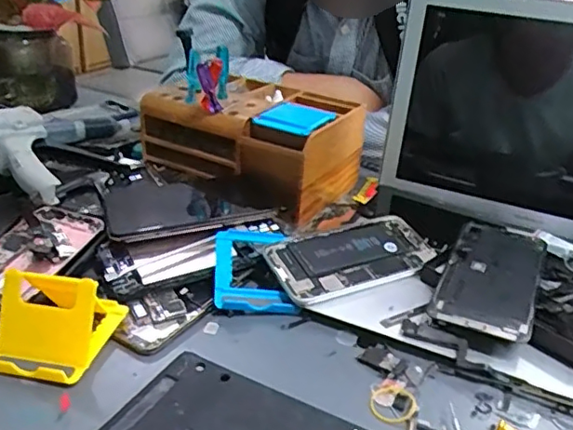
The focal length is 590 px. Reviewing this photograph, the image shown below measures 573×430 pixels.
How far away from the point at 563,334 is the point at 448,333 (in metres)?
0.079

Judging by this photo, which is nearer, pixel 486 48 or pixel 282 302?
pixel 282 302

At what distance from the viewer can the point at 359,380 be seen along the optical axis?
0.412 meters

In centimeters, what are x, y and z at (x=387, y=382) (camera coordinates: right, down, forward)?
(7.1, 11.7, 40.9)

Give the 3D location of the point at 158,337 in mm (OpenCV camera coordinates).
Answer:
(-95, 91, 438)

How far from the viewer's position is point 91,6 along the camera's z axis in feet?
2.821

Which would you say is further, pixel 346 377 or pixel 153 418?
pixel 346 377

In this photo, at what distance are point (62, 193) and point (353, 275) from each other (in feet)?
0.940

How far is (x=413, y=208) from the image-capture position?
2.154 feet

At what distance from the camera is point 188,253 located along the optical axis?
507 mm

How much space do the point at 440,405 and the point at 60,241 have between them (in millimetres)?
330

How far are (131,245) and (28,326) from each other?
0.401 ft

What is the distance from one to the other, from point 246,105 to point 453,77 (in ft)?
2.455

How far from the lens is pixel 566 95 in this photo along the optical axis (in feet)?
3.921

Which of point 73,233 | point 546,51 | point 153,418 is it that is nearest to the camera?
point 153,418

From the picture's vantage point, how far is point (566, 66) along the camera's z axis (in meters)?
1.172

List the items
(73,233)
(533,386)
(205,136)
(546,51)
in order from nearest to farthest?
(533,386) < (73,233) < (205,136) < (546,51)

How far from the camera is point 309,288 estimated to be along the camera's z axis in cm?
47.3

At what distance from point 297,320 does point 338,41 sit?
0.485 meters

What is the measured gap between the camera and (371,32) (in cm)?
80.3

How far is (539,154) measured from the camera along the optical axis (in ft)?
3.958

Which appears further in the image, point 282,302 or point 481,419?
point 282,302

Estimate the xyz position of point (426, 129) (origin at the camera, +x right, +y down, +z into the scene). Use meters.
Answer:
(0.264, -0.161, 1.104)
